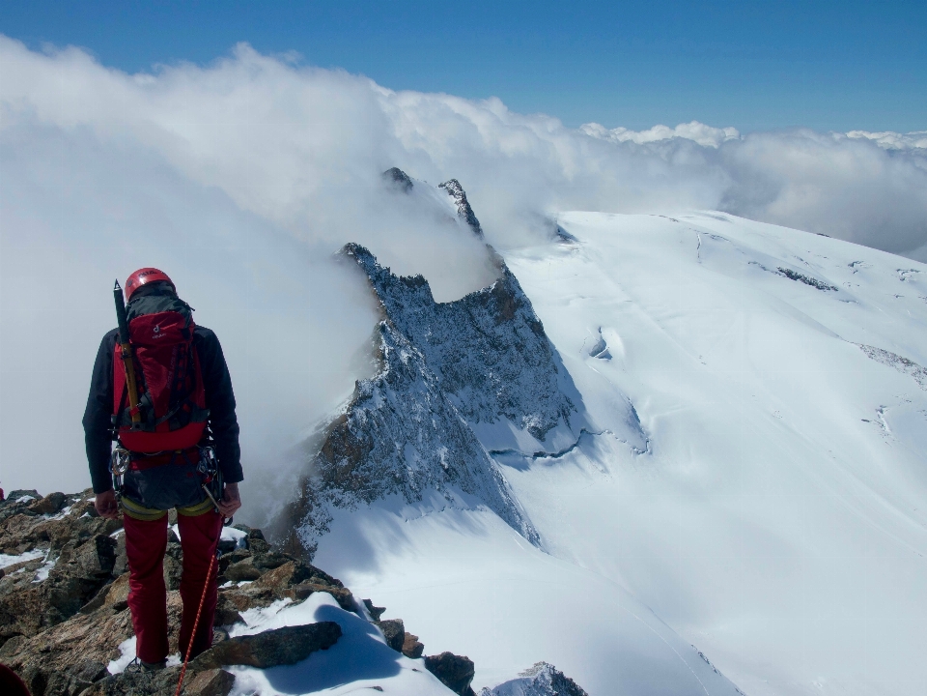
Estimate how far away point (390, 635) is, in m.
6.074
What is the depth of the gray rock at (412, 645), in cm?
618.0
